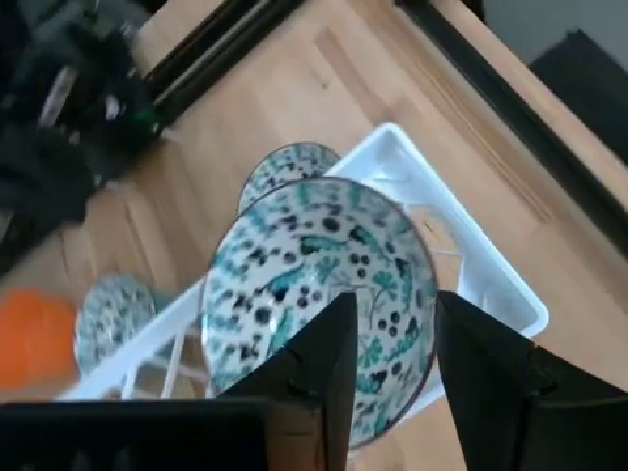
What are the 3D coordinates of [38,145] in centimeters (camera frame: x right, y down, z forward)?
(-21.6, -7.1, 35.7)

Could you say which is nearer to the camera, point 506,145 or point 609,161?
point 609,161

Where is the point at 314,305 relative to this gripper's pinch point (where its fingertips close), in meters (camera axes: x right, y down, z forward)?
(-0.022, 0.017, 0.113)

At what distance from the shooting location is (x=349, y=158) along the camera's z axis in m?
0.253

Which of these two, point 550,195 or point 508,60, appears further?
point 508,60

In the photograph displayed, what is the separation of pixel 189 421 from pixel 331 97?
1.499 ft

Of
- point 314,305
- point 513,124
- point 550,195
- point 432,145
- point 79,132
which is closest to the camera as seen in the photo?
point 314,305

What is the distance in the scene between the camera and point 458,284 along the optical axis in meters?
0.211

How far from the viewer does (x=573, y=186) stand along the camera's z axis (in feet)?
1.047

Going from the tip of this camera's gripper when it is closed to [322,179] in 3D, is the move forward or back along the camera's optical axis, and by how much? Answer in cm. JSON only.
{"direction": "forward", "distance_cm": 9.4}

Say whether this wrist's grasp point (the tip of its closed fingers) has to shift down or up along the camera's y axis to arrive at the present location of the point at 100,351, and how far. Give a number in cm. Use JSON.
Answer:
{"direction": "down", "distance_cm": 10.8}

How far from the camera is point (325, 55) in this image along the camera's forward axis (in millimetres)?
478

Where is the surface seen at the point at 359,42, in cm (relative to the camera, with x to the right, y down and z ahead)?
(5.0, -21.1, 45.9)

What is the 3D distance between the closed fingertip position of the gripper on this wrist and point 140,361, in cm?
25.8

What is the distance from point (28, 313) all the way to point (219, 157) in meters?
0.324

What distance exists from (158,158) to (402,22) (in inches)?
13.65

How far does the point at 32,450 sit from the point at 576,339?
0.347 m

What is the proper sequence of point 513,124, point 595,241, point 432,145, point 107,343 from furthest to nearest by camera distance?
point 107,343, point 432,145, point 513,124, point 595,241

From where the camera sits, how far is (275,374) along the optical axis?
0.064 metres

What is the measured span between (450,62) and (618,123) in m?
0.374

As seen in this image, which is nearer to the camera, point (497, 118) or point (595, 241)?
point (595, 241)

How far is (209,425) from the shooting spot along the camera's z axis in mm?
35

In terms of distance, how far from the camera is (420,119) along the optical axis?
0.402m

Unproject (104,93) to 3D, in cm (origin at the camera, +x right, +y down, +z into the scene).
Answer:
(-25.0, -17.0, 53.6)

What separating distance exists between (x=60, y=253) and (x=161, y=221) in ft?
0.635

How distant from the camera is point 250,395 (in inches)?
2.28

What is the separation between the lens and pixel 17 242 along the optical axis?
0.672 m
